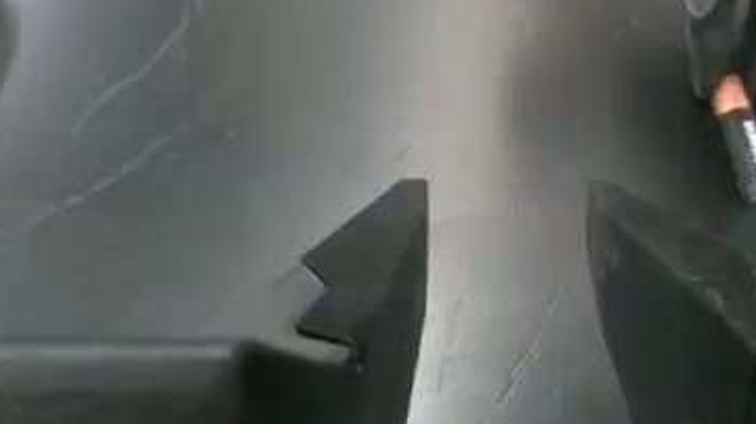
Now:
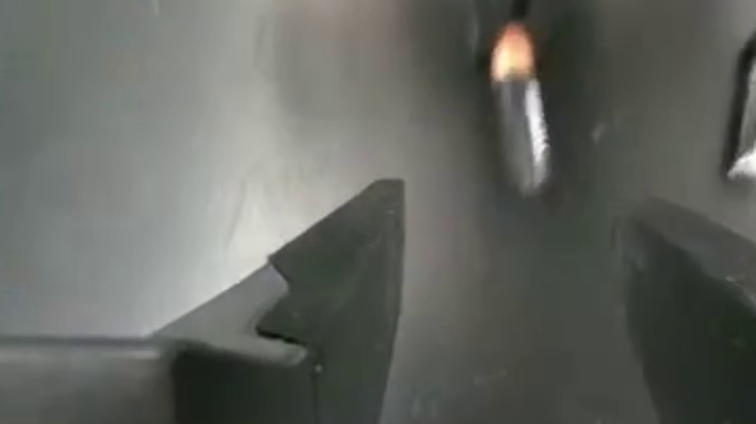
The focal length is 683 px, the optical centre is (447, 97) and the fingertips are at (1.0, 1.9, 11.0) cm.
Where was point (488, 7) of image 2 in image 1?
[710, 60]
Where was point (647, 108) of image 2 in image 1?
out of view
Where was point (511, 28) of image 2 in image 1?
[731, 77]
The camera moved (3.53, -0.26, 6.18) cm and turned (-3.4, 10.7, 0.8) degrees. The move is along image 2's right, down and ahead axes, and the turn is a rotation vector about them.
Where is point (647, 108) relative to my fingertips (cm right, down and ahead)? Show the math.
Same point in image 1: out of view, so can't triangulate
Depth ≈ 19.1 cm
Right of the camera = (x - centre x) × depth / focal length = (647 - 447) × 19.1 / 683 = 5.6 cm
Down from the camera = (y - centre y) × depth / focal length = (108 - 97) × 19.1 / 683 = 0.3 cm
From the fingertips = (right, down, depth) - fingertips = (5.6, 0.3, 19.1) - (1.0, 1.9, 11.0) = (4.6, -1.6, 8.1) cm
Between the fingers? no
